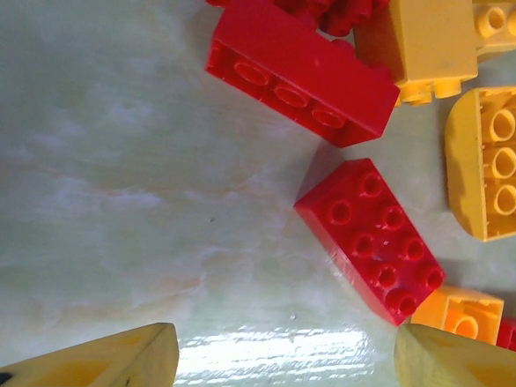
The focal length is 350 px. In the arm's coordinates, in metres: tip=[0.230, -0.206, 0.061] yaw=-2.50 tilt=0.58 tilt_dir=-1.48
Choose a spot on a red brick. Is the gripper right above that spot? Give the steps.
Red brick: pixel (372, 238)
Where the gripper would land: (248, 280)
Offset right in the image ≈ 0.043 m
Offset up in the image ≈ 0.019 m
Image right, in the arm's axes = (cos(yaw), sin(yaw)) = (cos(-2.50), sin(-2.50)) = (-0.801, -0.598)
Image up, in the arm's axes = (-sin(yaw), cos(yaw)) = (0.598, -0.801)
Move = offset right · image right + offset up · image up = 0.043 · (-0.801, -0.598) + 0.019 · (0.598, -0.801) = (-0.023, -0.041) m
Target = tip + move = (0.230, -0.206) + (-0.023, -0.041) = (0.207, -0.247) m
Length of the move = √((-0.023)² + (-0.041)²) = 0.047 m
Lined up (within 0.02 m)? 0.047 ≥ 0.02, so no
